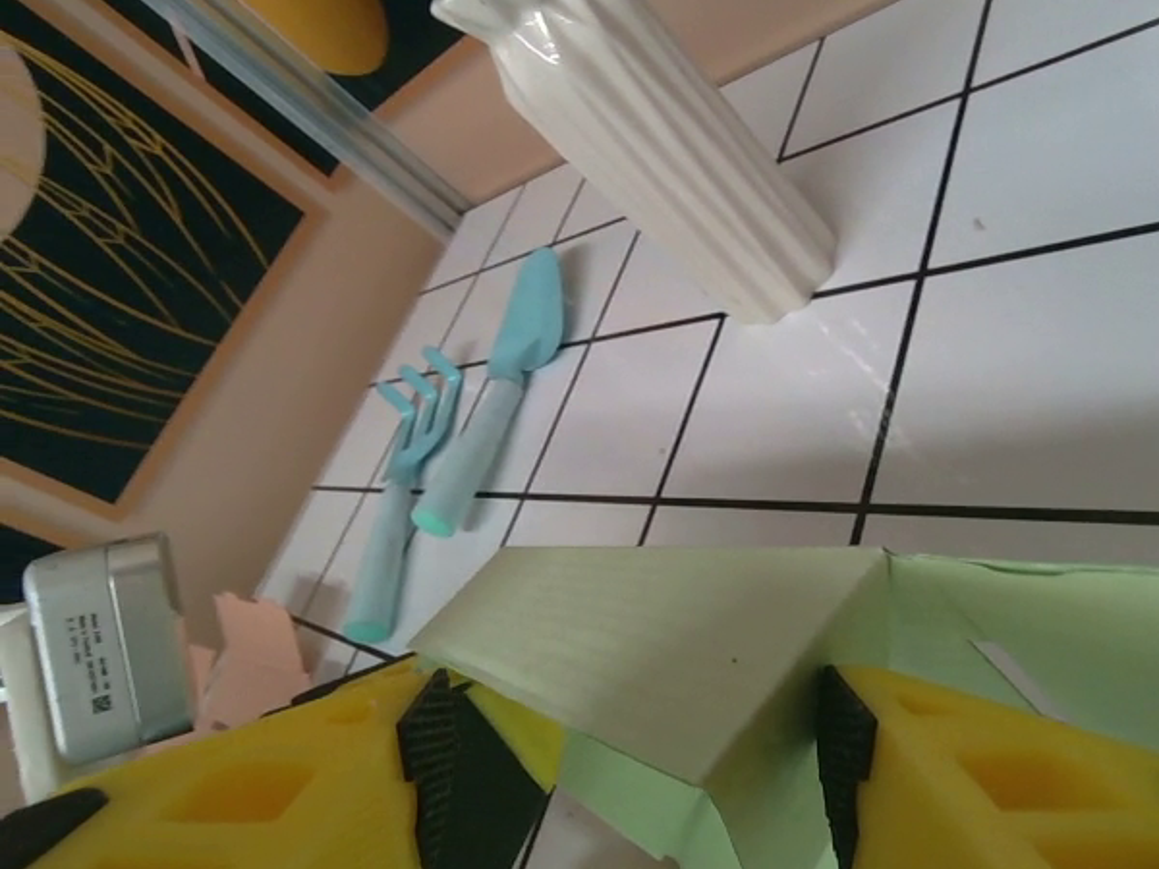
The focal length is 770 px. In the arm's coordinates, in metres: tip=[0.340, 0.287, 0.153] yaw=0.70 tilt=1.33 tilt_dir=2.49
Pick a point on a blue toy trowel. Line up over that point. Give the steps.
Blue toy trowel: at (530, 338)
Spot straight below the gripper: (660, 723)
Offset right in the image ≈ -0.178 m
Offset up in the image ≈ 0.333 m
Image right, in the arm's axes = (cos(yaw), sin(yaw)) = (cos(0.70), sin(0.70)) = (0.765, 0.644)
Image up, in the arm's axes = (-sin(yaw), cos(yaw)) = (-0.644, 0.765)
Move = offset right * image right + offset up * image up = -0.178 * (0.765, 0.644) + 0.333 * (-0.644, 0.765) = (-0.351, 0.140) m
Target = tip + move = (0.340, 0.287) + (-0.351, 0.140) = (-0.011, 0.427) m
Length of the move = sqrt((-0.351)^2 + 0.140^2) = 0.378 m
Lined up before the move (within 0.02 m)? 0.378 >= 0.02, so no
